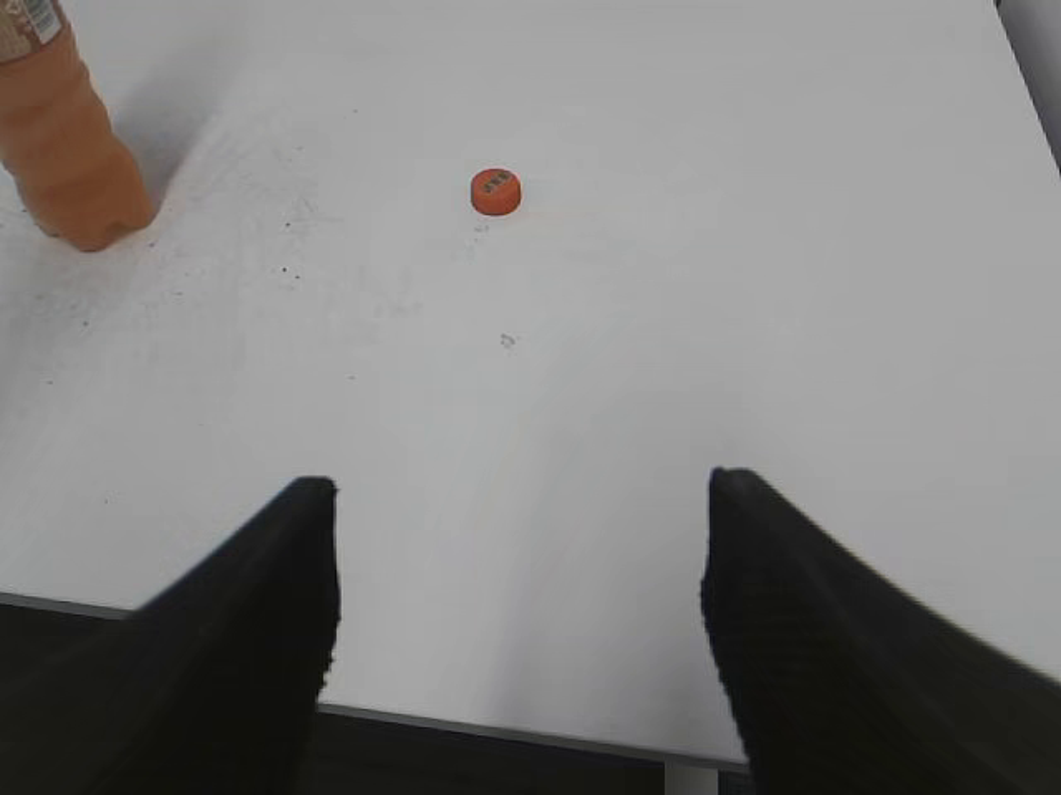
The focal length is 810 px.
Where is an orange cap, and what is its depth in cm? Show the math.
Position in the image: (494, 186)
Edge pixels: (471, 192), (521, 192)
Size in the image = 521 - 471 = 50 px
Real size: about 2.9 cm
Depth = focal length * real size / size in the image = 810 * 2.9 / 50 = 47.0 cm
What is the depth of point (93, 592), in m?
0.337
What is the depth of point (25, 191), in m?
0.417
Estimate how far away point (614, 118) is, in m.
0.526
